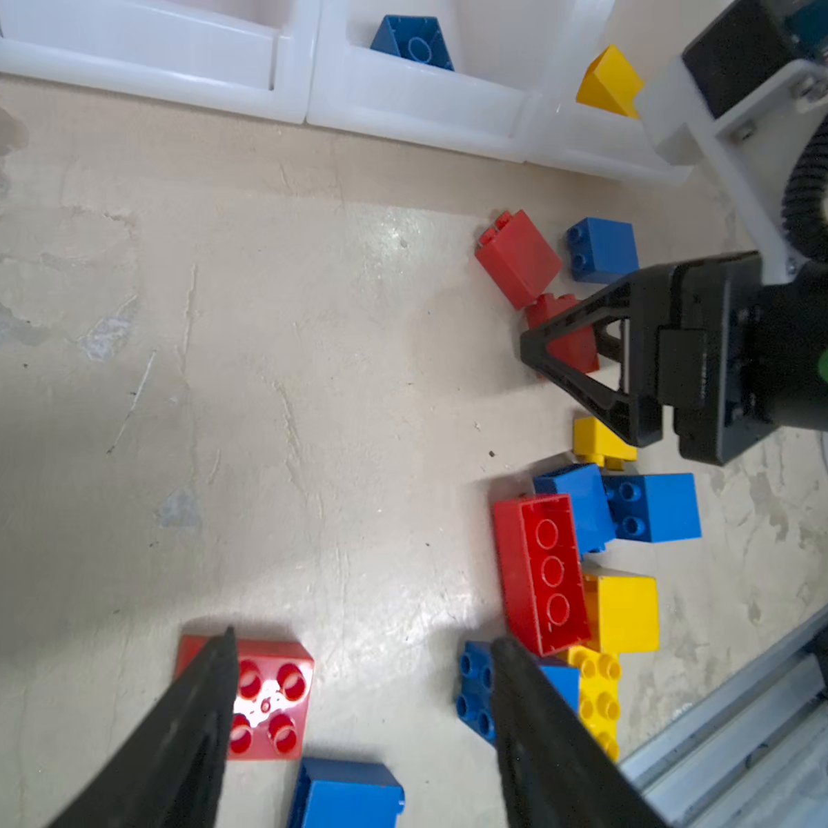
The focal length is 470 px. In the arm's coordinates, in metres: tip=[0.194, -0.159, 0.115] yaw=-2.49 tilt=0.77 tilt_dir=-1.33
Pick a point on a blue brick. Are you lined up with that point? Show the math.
Blue brick: pixel (653, 501)
Spot straight below the gripper: (266, 592)
Error right in the image ≈ 0.189 m
Error up in the image ≈ 0.034 m
Image right, in the arm's axes = (cos(yaw), sin(yaw)) = (cos(-2.49), sin(-2.49)) = (-0.795, -0.606)
Image up, in the arm's axes = (-sin(yaw), cos(yaw)) = (0.606, -0.795)
Move = error right × image right + error up × image up = 0.189 × (-0.795, -0.606) + 0.034 × (0.606, -0.795) = (-0.130, -0.142) m
Goal = tip + move = (0.194, -0.159) + (-0.130, -0.142) = (0.064, -0.301) m
Length of the move = √((-0.130)² + (-0.142)²) = 0.193 m
Lined up (within 0.02 m)? 0.193 ≥ 0.02, so no
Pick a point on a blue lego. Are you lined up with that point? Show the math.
Blue lego: pixel (603, 245)
Spot straight below the gripper: (266, 592)
Error right in the image ≈ 0.188 m
Error up in the image ≈ 0.174 m
Image right, in the arm's axes = (cos(yaw), sin(yaw)) = (cos(-2.49), sin(-2.49)) = (-0.795, -0.606)
Image up, in the arm's axes = (-sin(yaw), cos(yaw)) = (0.606, -0.795)
Move = error right × image right + error up × image up = 0.188 × (-0.795, -0.606) + 0.174 × (0.606, -0.795) = (-0.044, -0.252) m
Goal = tip + move = (0.194, -0.159) + (-0.044, -0.252) = (0.150, -0.411) m
Length of the move = √((-0.044)² + (-0.252)²) = 0.256 m
Lined up (within 0.02 m)? 0.256 ≥ 0.02, so no
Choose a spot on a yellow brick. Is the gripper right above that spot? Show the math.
Yellow brick: pixel (598, 446)
Spot straight below the gripper: (266, 592)
Error right in the image ≈ 0.174 m
Error up in the image ≈ 0.061 m
Image right, in the arm's axes = (cos(yaw), sin(yaw)) = (cos(-2.49), sin(-2.49)) = (-0.795, -0.606)
Image up, in the arm's axes = (-sin(yaw), cos(yaw)) = (0.606, -0.795)
Move = error right × image right + error up × image up = 0.174 × (-0.795, -0.606) + 0.061 × (0.606, -0.795) = (-0.101, -0.154) m
Goal = tip + move = (0.194, -0.159) + (-0.101, -0.154) = (0.093, -0.313) m
Length of the move = √((-0.101)² + (-0.154)²) = 0.184 m
Lined up (within 0.02 m)? 0.184 ≥ 0.02, so no
